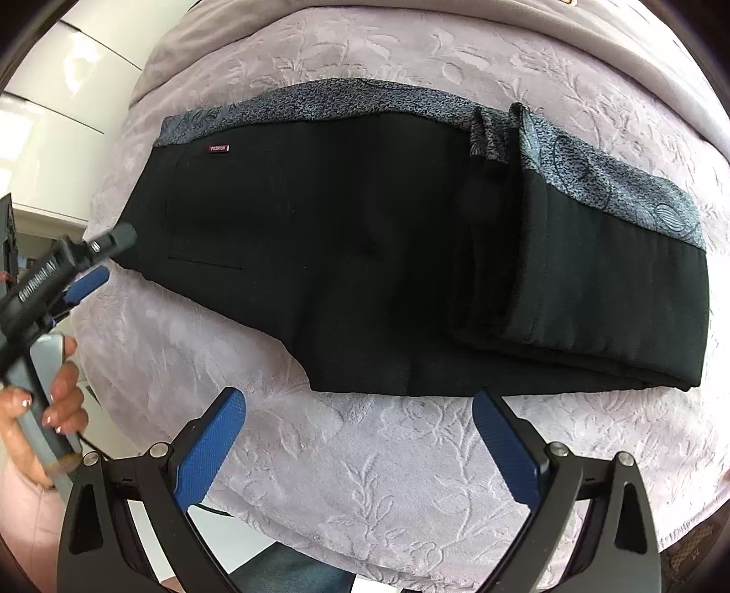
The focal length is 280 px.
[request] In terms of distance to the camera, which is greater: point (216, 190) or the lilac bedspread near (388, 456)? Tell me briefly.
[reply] Point (216, 190) lies farther out.
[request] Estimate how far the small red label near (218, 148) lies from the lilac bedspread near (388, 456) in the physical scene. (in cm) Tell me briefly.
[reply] approx 27.8 cm
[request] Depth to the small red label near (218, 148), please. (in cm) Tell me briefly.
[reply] 19.3 cm from the camera.
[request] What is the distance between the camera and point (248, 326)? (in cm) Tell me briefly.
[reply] It's 18.7 cm away.
